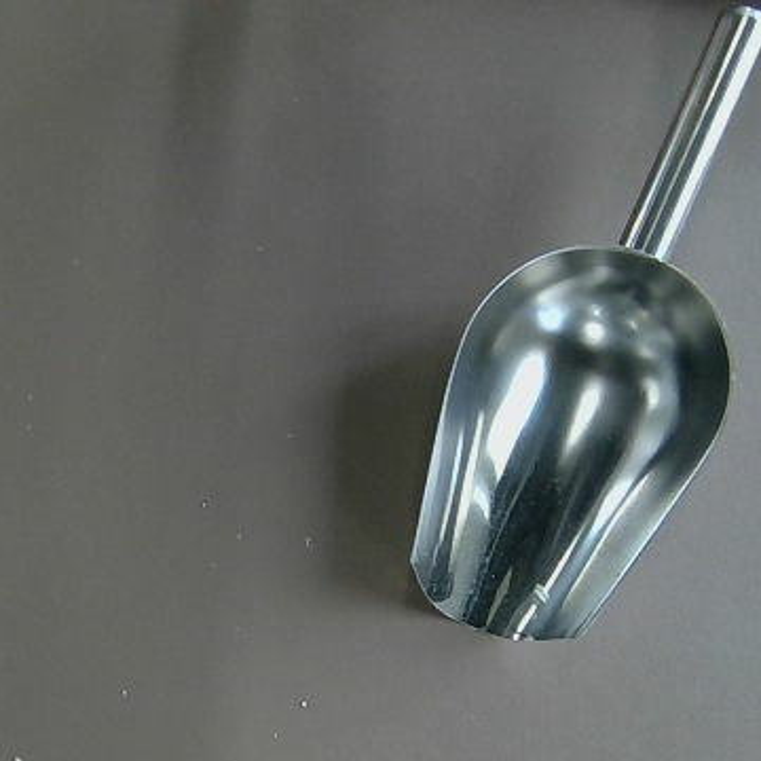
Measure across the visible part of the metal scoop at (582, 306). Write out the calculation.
Physical size ≈ 8.2 cm
Opposite edges: (503, 280), (727, 354)
Apparent size = √((727 − 503)² + (354 − 280)²) = 236 px
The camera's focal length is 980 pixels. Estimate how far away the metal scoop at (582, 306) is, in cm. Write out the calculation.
Depth = focal length × physical size / apparent size = 980 × 8.2 / 236 = 34.1 cm
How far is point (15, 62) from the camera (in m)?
0.406
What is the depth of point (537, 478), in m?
0.367
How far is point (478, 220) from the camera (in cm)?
39.4
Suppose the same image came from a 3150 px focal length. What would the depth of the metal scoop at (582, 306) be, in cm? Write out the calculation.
Depth = focal length × physical size / apparent size = 3150 × 8.2 / 236 = 109.4 cm
